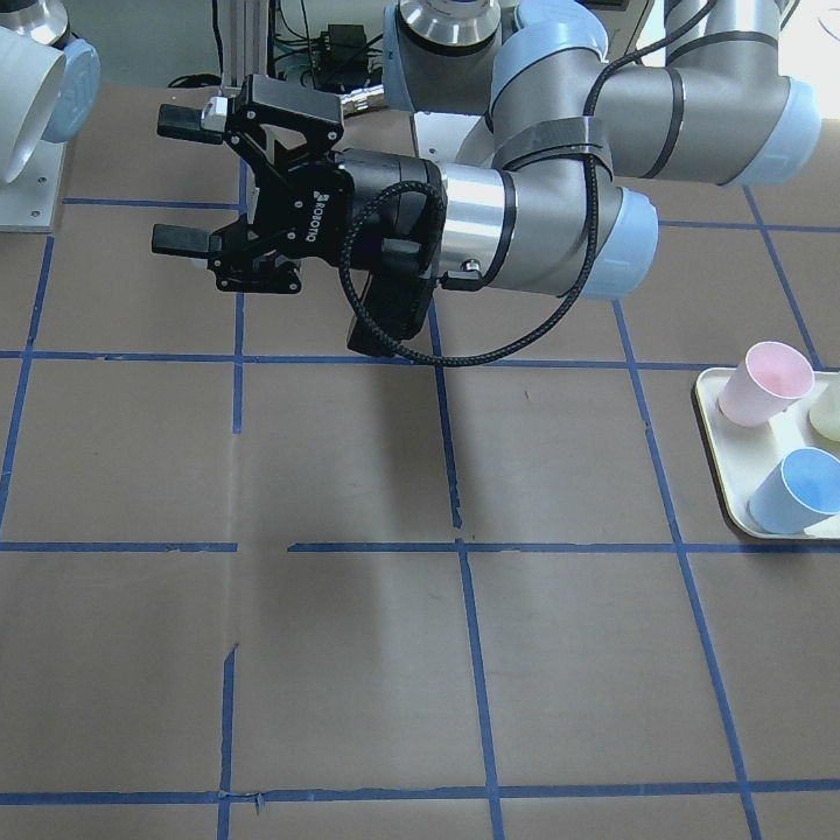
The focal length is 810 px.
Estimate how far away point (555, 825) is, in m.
0.736
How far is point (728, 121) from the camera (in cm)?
54.9
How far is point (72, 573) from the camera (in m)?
0.830
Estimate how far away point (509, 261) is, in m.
0.519
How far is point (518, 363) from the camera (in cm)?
98.4
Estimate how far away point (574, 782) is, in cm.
75.0
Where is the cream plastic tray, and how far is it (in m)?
(781, 478), 0.843 m
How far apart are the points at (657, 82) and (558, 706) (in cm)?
55.8
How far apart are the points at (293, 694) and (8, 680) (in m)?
0.272
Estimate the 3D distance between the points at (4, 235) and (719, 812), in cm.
101.7
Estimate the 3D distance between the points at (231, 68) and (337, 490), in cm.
65.1
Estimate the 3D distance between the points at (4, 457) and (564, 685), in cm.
63.3
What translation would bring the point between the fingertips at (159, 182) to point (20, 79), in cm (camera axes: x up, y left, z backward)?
3.0, 5.9, 8.1
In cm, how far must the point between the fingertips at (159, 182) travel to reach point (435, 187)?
17.3
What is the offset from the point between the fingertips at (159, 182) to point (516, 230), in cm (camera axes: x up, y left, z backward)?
-3.0, -22.3, 0.0
